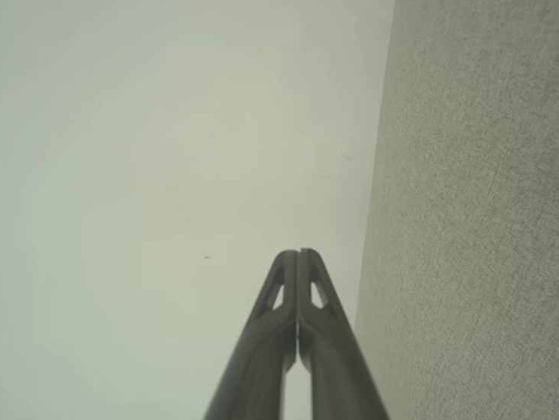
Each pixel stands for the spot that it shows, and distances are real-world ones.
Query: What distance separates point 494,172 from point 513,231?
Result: 0.035 meters
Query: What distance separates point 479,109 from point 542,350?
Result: 0.132 meters
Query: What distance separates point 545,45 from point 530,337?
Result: 0.129 meters
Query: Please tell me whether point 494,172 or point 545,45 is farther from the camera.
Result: point 494,172
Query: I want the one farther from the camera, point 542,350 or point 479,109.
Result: point 479,109
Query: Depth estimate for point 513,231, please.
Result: 0.171 meters
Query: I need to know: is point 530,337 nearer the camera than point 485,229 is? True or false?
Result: true
